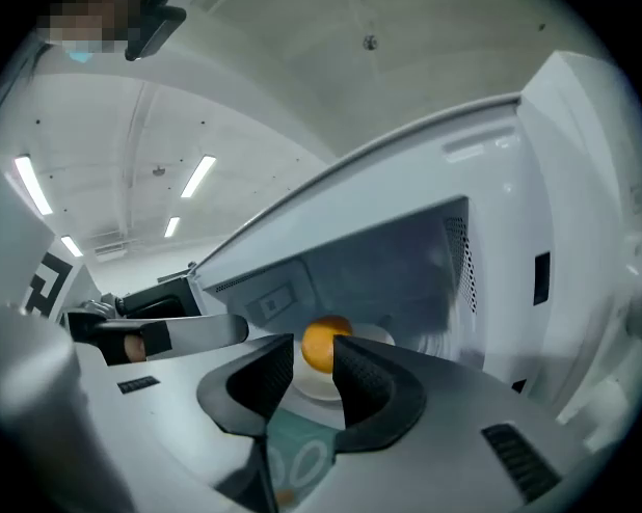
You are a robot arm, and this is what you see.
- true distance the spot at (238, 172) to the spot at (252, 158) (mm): 526
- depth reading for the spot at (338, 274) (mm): 379
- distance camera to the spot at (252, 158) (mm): 3013
